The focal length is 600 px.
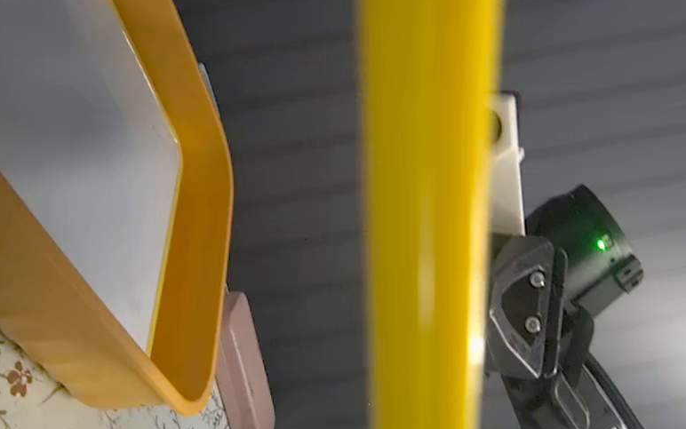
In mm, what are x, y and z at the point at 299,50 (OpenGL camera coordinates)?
(-49, 187, -727)

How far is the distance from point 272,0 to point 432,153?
72.3cm

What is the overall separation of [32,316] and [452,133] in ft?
1.02

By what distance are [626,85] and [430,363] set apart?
763 millimetres

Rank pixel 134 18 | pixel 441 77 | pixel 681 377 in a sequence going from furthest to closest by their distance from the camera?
1. pixel 681 377
2. pixel 134 18
3. pixel 441 77

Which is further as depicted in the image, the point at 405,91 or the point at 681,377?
the point at 681,377

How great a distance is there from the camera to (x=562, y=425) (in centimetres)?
38.2

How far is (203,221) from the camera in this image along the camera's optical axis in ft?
1.62

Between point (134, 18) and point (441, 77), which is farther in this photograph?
point (134, 18)

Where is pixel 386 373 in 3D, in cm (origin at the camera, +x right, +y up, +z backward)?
(0.4, -1.2, -4.8)

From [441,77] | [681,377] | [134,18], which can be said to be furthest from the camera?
[681,377]

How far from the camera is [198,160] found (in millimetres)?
524

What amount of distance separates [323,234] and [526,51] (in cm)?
33.0

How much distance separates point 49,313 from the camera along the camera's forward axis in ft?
0.99

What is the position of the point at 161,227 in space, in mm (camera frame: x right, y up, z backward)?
(-133, -8, -470)

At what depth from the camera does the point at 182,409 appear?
1.225 ft

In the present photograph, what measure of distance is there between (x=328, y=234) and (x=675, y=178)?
0.45m

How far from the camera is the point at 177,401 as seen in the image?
367 mm

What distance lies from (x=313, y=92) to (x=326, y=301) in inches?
9.72

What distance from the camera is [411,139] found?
4.1cm

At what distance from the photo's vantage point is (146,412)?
0.48 meters

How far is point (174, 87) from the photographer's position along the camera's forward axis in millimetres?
489

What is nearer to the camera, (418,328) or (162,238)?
(418,328)
